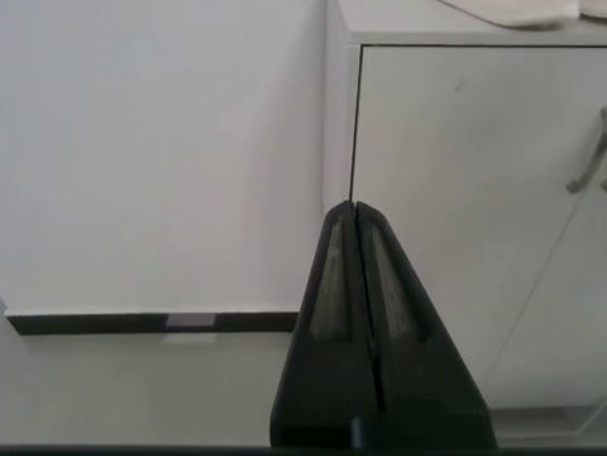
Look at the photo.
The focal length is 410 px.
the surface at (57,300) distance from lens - 63 cm
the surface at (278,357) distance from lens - 54 cm
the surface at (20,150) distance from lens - 51 cm
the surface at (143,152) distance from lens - 51 cm
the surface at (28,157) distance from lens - 51 cm
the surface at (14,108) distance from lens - 48 cm
